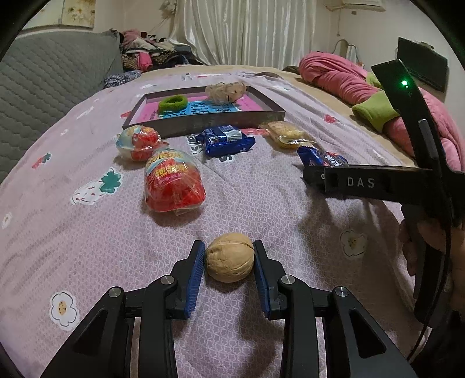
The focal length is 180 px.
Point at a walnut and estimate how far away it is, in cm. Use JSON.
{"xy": [229, 257], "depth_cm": 9.8}
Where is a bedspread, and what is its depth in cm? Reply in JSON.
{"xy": [261, 186], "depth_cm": 18.1}
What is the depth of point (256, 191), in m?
0.175
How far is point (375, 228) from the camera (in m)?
0.142
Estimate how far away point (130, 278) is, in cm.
10.9
